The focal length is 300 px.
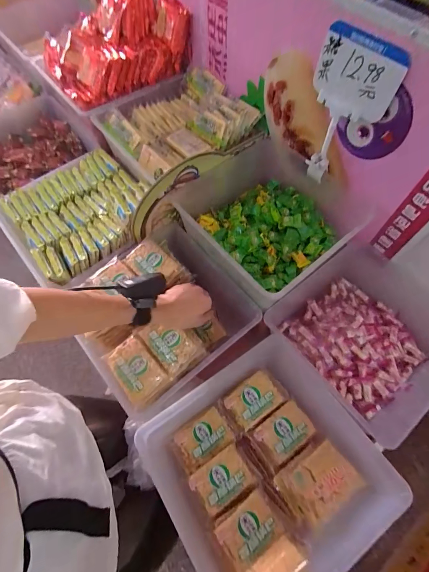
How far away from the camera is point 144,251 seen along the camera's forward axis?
615 mm

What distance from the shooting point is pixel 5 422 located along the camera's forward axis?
14.48 inches

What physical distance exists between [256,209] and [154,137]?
0.30 meters

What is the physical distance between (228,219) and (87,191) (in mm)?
349

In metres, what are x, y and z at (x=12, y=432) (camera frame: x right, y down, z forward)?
(-0.241, 0.175, 0.360)

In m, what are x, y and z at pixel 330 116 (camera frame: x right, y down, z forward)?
(0.205, -0.301, 0.535)

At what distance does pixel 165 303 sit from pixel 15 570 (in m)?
0.34

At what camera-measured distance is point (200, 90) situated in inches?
30.17

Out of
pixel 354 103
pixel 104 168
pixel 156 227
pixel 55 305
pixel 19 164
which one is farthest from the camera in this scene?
pixel 19 164

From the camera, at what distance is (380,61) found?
436 millimetres

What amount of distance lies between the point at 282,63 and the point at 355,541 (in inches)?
30.94

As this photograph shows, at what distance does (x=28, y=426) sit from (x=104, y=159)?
61.2cm

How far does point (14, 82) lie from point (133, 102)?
1.512ft

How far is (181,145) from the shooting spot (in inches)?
26.30

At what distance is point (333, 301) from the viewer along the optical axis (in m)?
0.72

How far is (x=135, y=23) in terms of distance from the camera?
0.71 meters

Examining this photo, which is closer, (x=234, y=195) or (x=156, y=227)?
(x=156, y=227)

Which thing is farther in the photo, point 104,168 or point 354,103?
point 104,168

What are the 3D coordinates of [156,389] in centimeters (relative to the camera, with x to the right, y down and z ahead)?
(-9.9, 17.6, 51.7)

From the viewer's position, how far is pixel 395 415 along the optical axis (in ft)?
1.84

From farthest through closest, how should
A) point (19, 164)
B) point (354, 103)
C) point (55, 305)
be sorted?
point (19, 164) → point (354, 103) → point (55, 305)

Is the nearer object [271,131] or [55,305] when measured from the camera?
[55,305]

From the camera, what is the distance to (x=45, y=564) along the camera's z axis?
29.9 centimetres
